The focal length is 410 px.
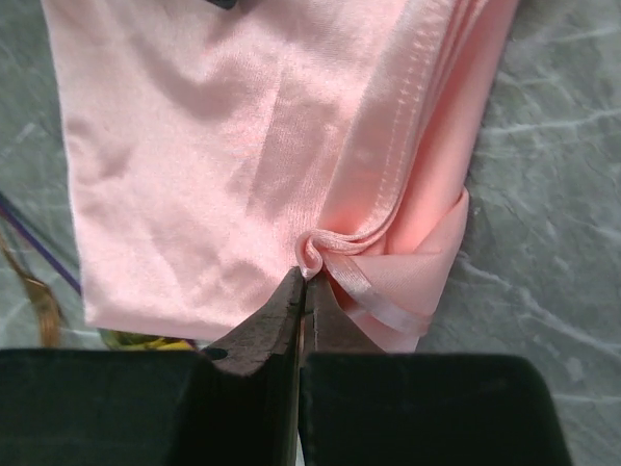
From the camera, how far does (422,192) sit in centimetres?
14.1

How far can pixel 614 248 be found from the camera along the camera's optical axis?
0.127 meters

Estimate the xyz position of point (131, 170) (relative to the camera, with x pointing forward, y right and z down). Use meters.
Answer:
(0.197, -0.086, -0.030)

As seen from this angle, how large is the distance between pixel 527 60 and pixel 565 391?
0.116 meters

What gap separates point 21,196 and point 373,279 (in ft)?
0.731

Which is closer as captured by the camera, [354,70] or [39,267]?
[354,70]

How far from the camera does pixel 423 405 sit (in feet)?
0.100

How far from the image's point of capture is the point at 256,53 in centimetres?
15.7

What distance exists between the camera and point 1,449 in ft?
0.097

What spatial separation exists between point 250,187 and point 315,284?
6.7 centimetres

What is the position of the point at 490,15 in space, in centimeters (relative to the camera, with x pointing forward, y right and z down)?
(12.1, 5.5, -6.6)

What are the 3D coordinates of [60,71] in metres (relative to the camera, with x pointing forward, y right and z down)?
(0.198, -0.121, -0.078)

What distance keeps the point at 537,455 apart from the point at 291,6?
0.156 m

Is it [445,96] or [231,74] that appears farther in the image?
[231,74]

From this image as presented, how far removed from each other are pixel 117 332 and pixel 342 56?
0.610 ft

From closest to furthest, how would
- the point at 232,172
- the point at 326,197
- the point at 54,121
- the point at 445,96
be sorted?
the point at 445,96, the point at 326,197, the point at 232,172, the point at 54,121

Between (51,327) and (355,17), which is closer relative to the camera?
(355,17)

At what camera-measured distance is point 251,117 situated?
0.545ft

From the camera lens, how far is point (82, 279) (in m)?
0.218

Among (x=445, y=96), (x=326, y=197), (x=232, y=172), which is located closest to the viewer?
(x=445, y=96)

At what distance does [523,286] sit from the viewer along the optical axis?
142 millimetres

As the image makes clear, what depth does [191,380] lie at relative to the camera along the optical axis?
0.034 meters

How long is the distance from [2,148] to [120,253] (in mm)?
107
